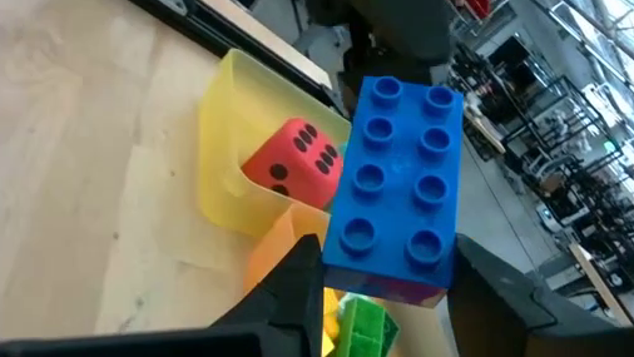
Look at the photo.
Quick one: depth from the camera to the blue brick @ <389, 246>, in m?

I'd say 0.100 m.

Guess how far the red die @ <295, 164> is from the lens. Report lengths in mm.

Somewhere near 356 mm.

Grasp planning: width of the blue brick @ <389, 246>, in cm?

3.1 cm

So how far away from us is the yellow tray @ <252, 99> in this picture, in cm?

About 45.8 cm.

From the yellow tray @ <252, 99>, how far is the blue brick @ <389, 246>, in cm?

Straight line: 39.2 cm.

